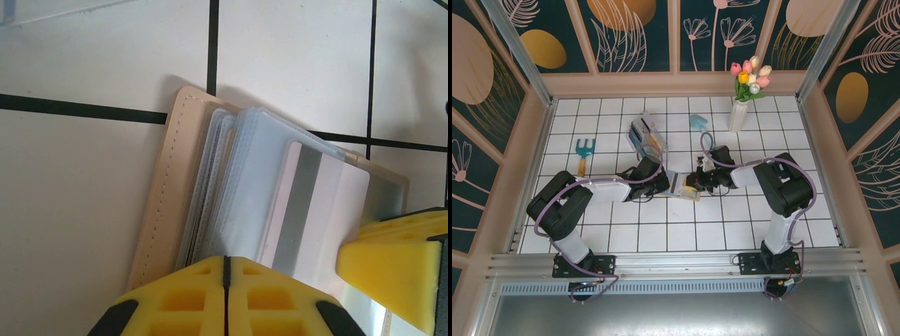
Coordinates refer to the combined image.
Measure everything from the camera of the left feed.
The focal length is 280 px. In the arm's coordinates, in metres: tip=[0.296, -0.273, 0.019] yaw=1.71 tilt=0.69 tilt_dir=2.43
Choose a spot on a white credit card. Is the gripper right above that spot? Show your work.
White credit card: at (318, 210)
Going straight down, the gripper lands at: (207, 258)
Error right in the picture ≈ 0.044 m
Error up in the picture ≈ 0.016 m
Picture right, in the arm's axes = (cos(yaw), sin(yaw)) = (cos(1.71), sin(1.71)) = (-0.139, 0.990)
Picture up, in the arm's axes = (-sin(yaw), cos(yaw)) = (-0.990, -0.139)
Move = error right · picture right + error up · picture up = 0.044 · (-0.139, 0.990) + 0.016 · (-0.990, -0.139) = (-0.022, 0.041) m
New position = tip + move = (0.296, -0.273) + (-0.022, 0.041) = (0.274, -0.232) m
Distance to move = √((-0.022)² + 0.041²) = 0.047 m
Lined up (within 0.02 m)? 0.047 ≥ 0.02, so no
